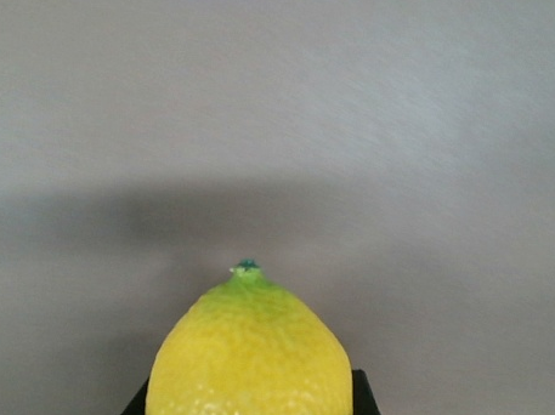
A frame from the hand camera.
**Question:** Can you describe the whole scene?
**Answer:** A yellow lemon with a green tip is at the bottom of the picture, with a black piece showing on each side of it. Behind it is a plain grey surface with a slight sheen, a soft dark shadow and a brighter patch at the upper right.

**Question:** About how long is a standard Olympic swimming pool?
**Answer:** 50 metres

**Question:** I'd like to know the distance between the lemon at 250,398 and pixel 346,84.
**Answer:** They're about 13.8cm apart.

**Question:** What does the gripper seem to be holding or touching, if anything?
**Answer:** It seems to be holding a yellow lemon with a greenish tip.

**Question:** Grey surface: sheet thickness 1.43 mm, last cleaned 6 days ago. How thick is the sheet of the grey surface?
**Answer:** The sheet is 1.43 mm thick.

**Question:** How far is pixel 3,134 from pixel 400,239?
**Answer:** I'd say 17.9cm.

**Question:** distance camera the lemon at 250,398
**Answer:** Roughly 10.3cm.

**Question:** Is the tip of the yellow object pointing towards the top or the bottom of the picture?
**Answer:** Towards the top

